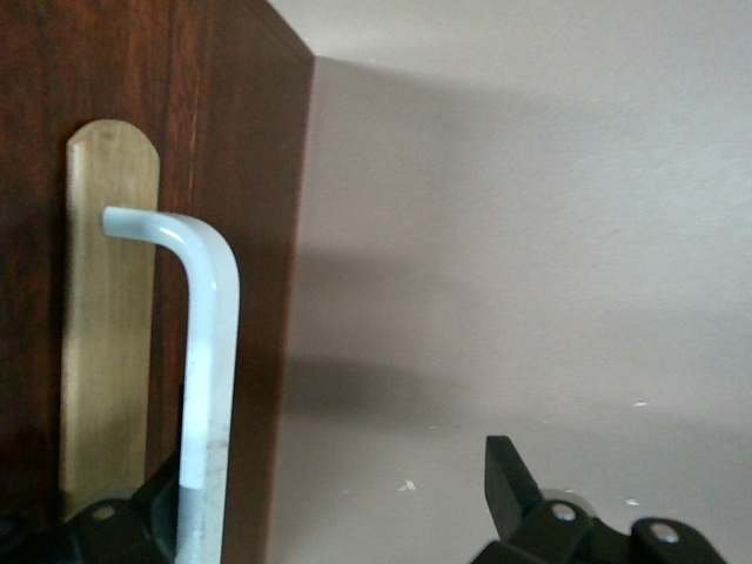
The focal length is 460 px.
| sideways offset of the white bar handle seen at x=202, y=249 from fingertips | left by 3.2 cm |
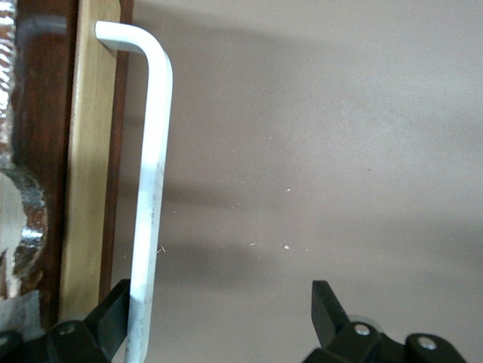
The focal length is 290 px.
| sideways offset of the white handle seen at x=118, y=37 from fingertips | left by 4.7 cm |
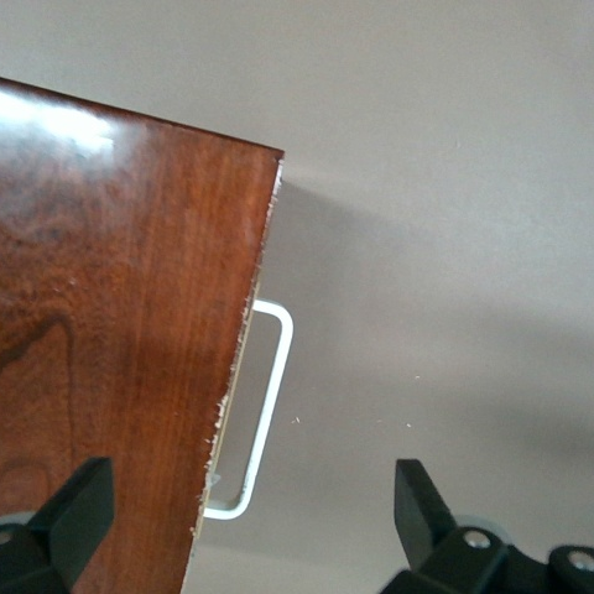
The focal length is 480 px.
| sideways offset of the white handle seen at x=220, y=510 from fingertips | left by 3.6 cm |
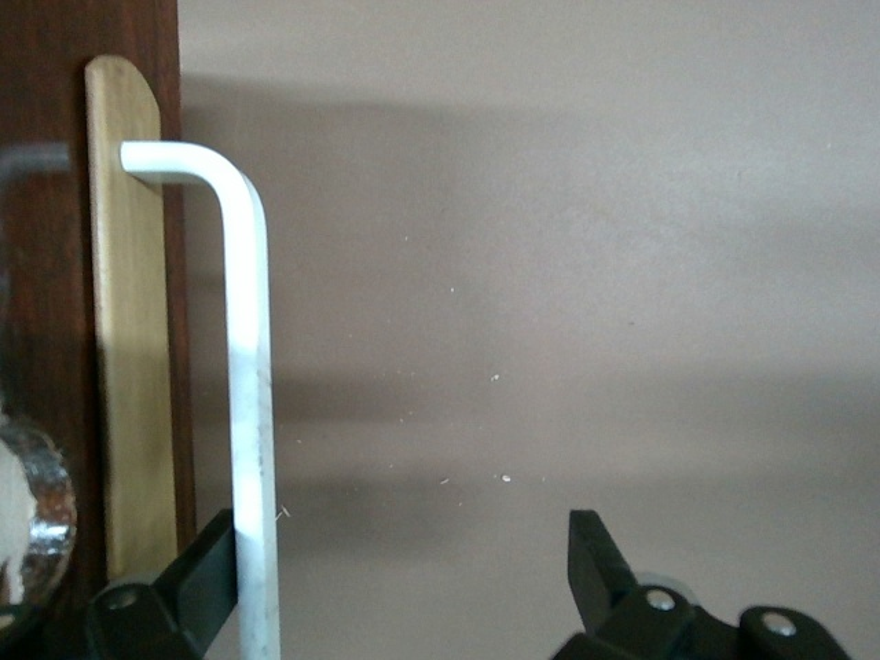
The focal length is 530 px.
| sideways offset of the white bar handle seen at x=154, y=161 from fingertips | left by 6.5 cm |
